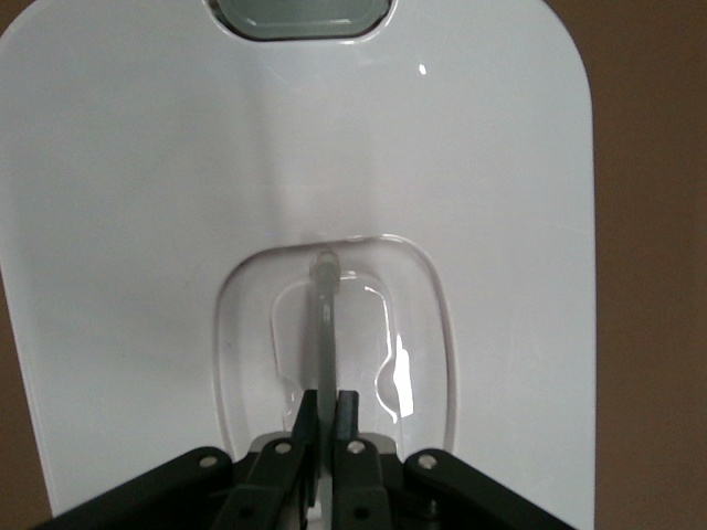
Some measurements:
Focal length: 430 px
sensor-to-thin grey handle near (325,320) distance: 16.6 cm
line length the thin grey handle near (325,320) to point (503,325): 7.7 cm
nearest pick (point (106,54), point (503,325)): point (106,54)
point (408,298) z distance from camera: 17.5 cm
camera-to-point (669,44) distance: 34.1 cm
